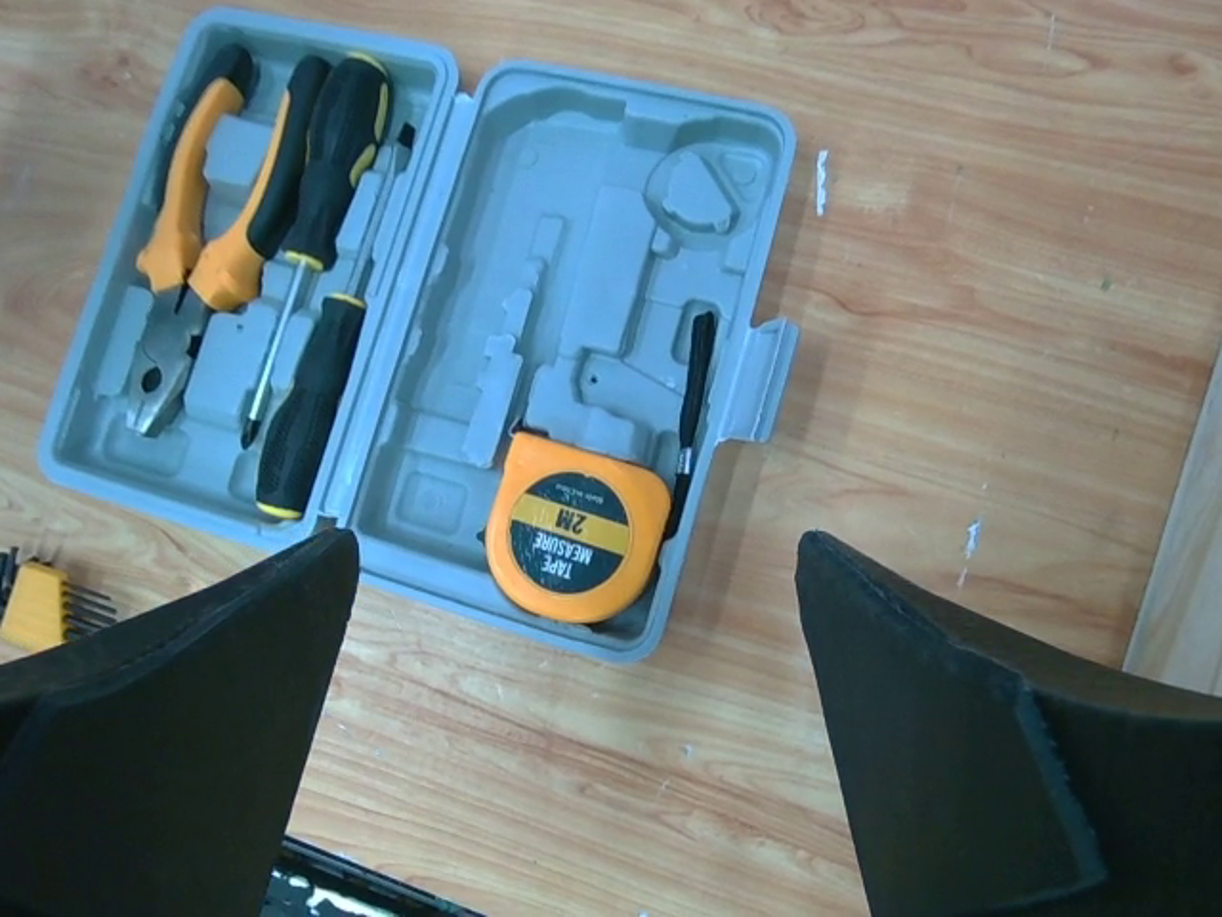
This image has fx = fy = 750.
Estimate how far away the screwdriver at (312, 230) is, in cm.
28.7
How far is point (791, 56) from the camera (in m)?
0.290
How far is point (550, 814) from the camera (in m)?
0.263
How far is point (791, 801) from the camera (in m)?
0.254
